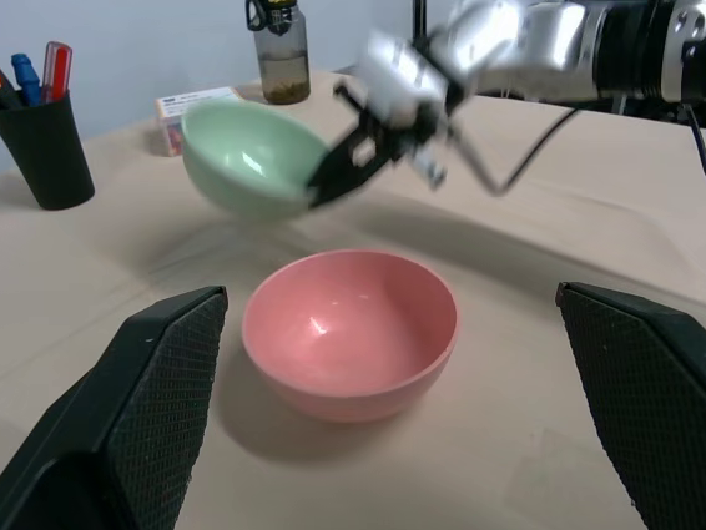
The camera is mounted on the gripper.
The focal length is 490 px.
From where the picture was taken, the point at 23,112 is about 49.9 cm away.
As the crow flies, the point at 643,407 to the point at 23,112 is 60.1 cm.
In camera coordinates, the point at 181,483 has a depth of 7.6 cm.
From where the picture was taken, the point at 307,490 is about 26.2 cm away.
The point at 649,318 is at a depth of 7.4 cm.
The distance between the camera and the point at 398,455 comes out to 27.6 cm.
